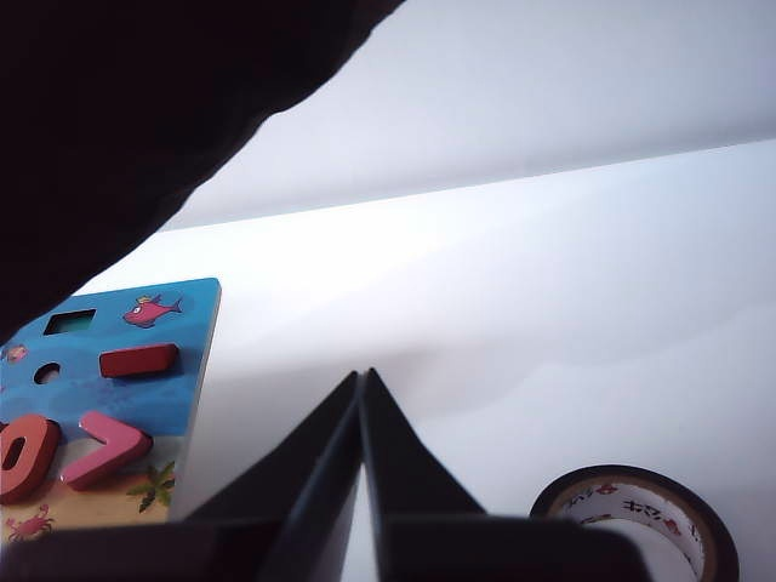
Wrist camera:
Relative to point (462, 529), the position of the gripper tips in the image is higher.
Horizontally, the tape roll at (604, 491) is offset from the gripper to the right.
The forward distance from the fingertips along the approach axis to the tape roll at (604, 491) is 35 millimeters.
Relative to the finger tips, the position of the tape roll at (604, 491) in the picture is lower.
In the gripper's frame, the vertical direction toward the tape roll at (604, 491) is down.
